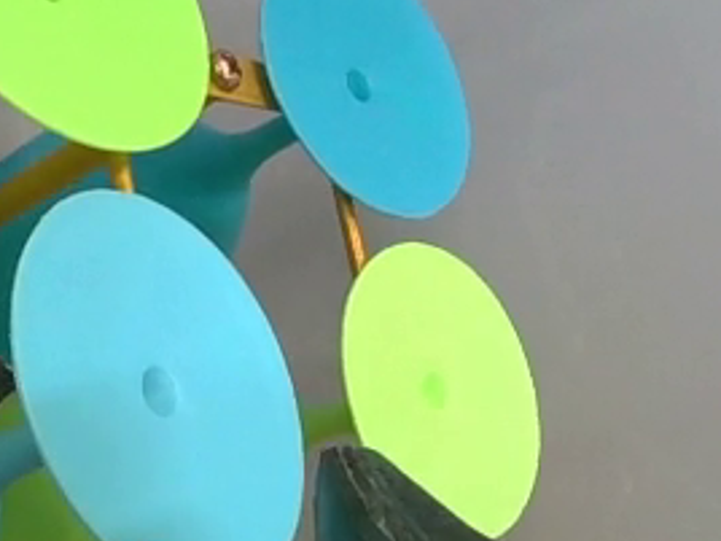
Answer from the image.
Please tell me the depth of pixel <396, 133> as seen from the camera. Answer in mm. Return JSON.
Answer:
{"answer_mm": 283}
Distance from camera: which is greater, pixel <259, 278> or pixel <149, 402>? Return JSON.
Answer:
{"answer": "pixel <259, 278>"}
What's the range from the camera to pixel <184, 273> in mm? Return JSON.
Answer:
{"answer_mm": 200}
